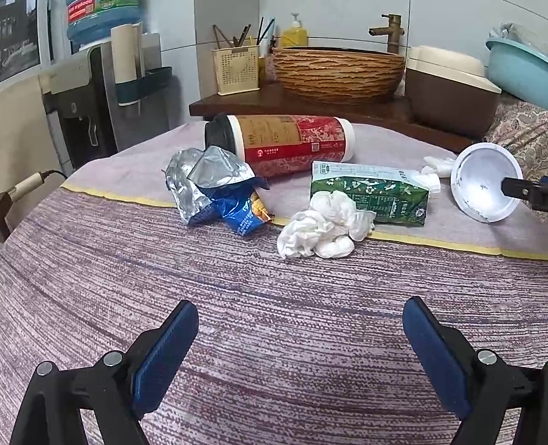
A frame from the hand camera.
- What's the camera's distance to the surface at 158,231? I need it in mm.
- approx. 273mm
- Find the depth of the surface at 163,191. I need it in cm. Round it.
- approx. 33cm
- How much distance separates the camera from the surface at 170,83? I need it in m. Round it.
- approx. 0.80m
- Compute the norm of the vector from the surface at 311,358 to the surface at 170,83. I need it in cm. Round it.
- approx. 92cm
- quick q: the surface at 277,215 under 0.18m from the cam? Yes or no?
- no
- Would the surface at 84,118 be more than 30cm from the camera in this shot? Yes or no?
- yes
